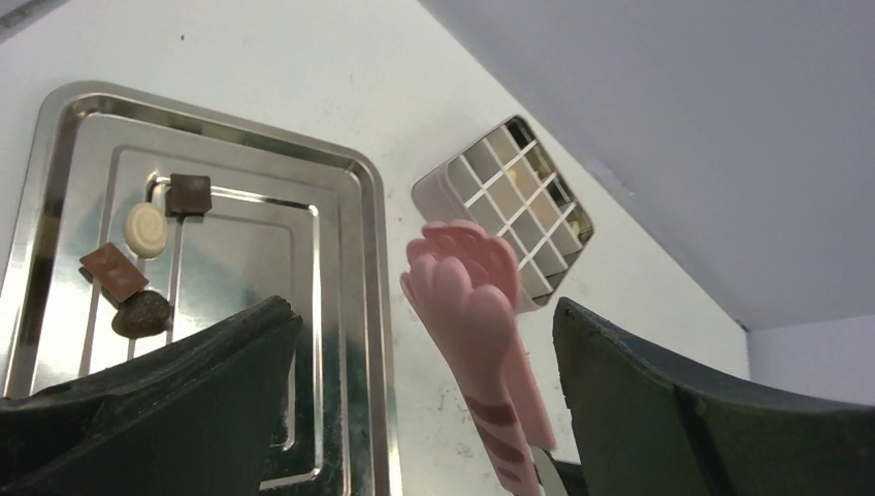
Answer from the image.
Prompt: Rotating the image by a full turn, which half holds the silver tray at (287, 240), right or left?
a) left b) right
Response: a)

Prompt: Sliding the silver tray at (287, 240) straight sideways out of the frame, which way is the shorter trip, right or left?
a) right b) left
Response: b)

